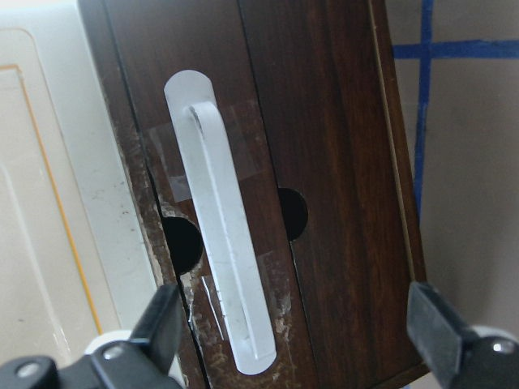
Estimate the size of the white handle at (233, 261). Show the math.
Real size: about 20.4 cm
Endpoints: (184, 70), (262, 371)
Apparent size = sqrt((262 - 184)^2 + (371 - 70)^2) = 311 px
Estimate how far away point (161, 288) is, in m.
0.137
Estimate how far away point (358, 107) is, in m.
0.277
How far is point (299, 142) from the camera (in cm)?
26.3
